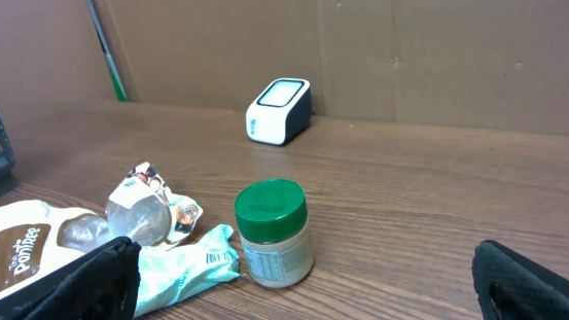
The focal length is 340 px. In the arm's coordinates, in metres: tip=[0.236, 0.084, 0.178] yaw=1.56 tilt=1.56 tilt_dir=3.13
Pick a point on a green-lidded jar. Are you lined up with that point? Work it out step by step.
Green-lidded jar: at (270, 203)
Going straight down, the gripper lands: below the image
Offset right in the image ≈ -0.052 m
Offset up in the image ≈ 0.176 m
Image right, in the arm's axes = (cos(yaw), sin(yaw)) = (cos(1.56), sin(1.56)) = (0.011, 1.000)
Image up, in the arm's axes = (-sin(yaw), cos(yaw)) = (-1.000, 0.011)
Move = offset right × image right + offset up × image up = -0.052 × (0.011, 1.000) + 0.176 × (-1.000, 0.011) = (-0.177, -0.050) m
Target = tip + move = (0.236, 0.084) + (-0.177, -0.050) = (0.059, 0.034) m
Distance to move = √((-0.177)² + (-0.050)²) = 0.184 m
Lined up (within 0.02 m)? 0.184 ≥ 0.02, so no
